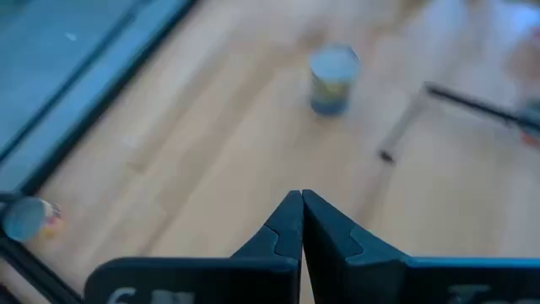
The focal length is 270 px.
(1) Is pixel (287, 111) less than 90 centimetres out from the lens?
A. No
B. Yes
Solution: B. Yes
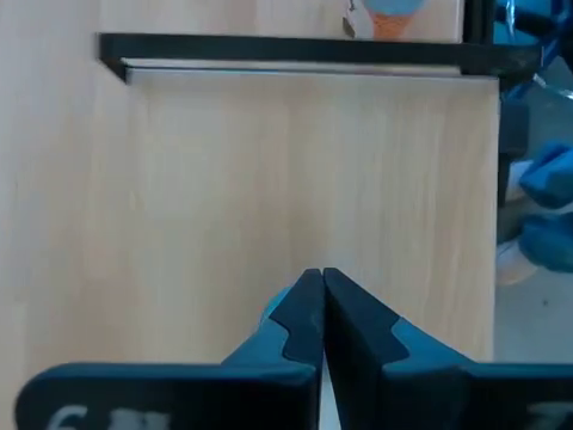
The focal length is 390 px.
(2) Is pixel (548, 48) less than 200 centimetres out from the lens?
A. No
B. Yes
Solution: B. Yes
